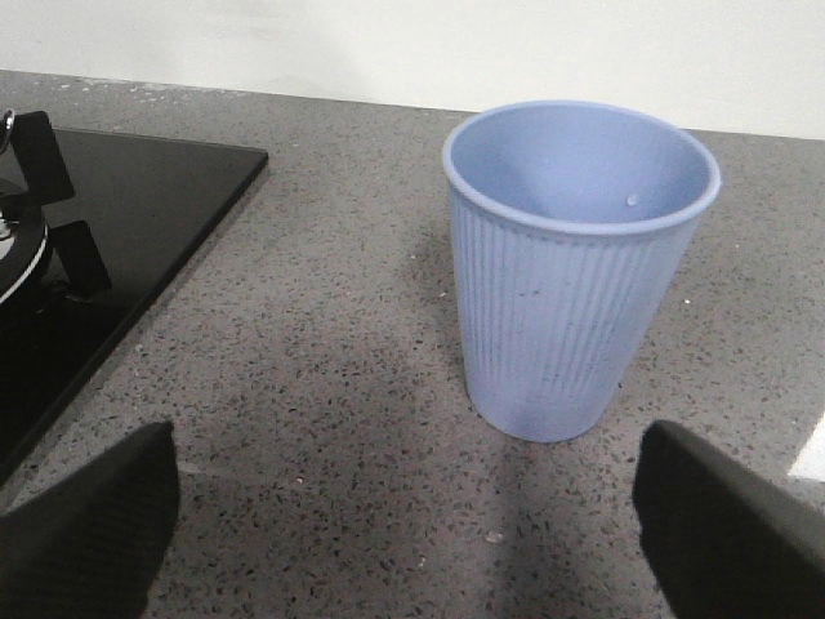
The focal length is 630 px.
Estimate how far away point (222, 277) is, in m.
0.322
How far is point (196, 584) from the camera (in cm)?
20.0
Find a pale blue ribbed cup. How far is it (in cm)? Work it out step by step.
Pixel: (580, 200)
Opposite edges: (467, 387), (613, 107)
Span in pixels = sqrt((613 - 467)^2 + (387 - 107)^2) = 316 px
Physical span: about 11.4 cm
Distance = focal length * physical span / span in pixels = 630 * 11.4 / 316 = 22.7 cm
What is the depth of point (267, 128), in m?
0.452
